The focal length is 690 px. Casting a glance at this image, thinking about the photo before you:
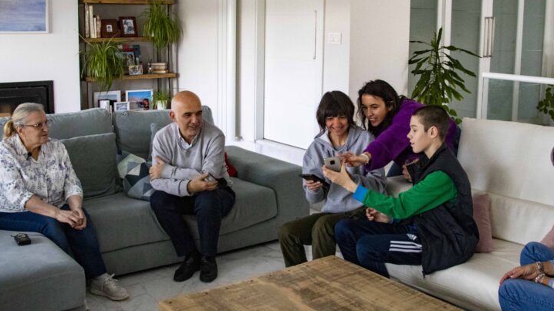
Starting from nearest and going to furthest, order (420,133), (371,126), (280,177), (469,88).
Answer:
(420,133) < (371,126) < (280,177) < (469,88)

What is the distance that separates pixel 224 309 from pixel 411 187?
1.24 m

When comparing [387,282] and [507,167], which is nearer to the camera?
[387,282]

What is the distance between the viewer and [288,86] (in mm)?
6278

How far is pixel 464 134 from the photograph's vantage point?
12.0 ft

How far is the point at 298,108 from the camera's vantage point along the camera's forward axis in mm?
6151

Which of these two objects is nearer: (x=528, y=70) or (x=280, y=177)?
(x=280, y=177)

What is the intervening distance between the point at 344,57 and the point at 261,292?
309 centimetres

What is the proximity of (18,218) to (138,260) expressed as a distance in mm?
690

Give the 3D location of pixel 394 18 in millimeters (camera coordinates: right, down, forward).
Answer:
(958, -1112, 5592)

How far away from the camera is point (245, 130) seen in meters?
6.93

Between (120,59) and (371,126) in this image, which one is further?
(120,59)

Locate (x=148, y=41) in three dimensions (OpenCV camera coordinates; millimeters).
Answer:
(-1431, -1275, 7781)

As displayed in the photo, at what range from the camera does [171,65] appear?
26.6 ft

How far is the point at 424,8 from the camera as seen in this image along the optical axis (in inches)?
233

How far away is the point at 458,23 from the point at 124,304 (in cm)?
418

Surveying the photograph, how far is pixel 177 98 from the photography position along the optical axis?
393 cm

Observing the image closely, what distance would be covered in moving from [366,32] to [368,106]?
6.36 ft

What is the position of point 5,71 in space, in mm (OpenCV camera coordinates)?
(-2585, -805, 6722)

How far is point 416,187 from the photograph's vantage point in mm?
2999

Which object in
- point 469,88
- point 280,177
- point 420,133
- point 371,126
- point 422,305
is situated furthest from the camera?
point 469,88

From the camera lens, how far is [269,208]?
4319 mm

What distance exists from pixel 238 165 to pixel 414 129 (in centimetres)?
178
